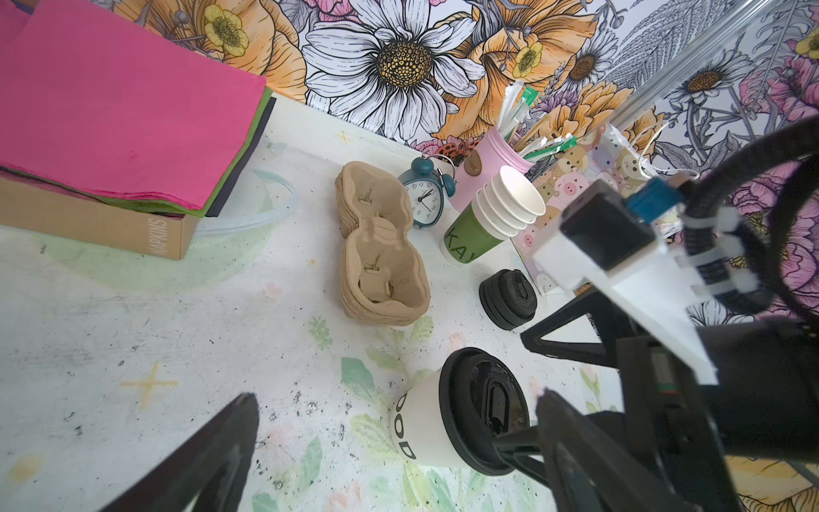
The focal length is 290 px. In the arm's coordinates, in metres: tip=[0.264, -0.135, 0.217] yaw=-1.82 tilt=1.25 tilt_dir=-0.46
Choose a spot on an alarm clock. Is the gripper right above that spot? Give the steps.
Alarm clock: at (425, 182)
Going straight down, the gripper lands at: (259, 477)
Offset right in the picture: about 0.132 m
Offset up in the picture: about 0.350 m
Picture right, in the arm's axes = (cos(yaw), sin(yaw)) = (cos(-1.82), sin(-1.82)) = (-0.247, -0.969)
Picture up, in the arm's axes = (-sin(yaw), cos(yaw)) = (0.969, -0.247)
Move = offset right * picture right + offset up * picture up = 0.132 * (-0.247, -0.969) + 0.350 * (0.969, -0.247) = (0.307, -0.214) m
New position = tip + move = (0.264, -0.135) + (0.307, -0.214) = (0.571, -0.349) m
Distance to move = sqrt(0.307^2 + (-0.214)^2) = 0.374 m
Lined up (within 0.02 m)? 0.374 >= 0.02, so no
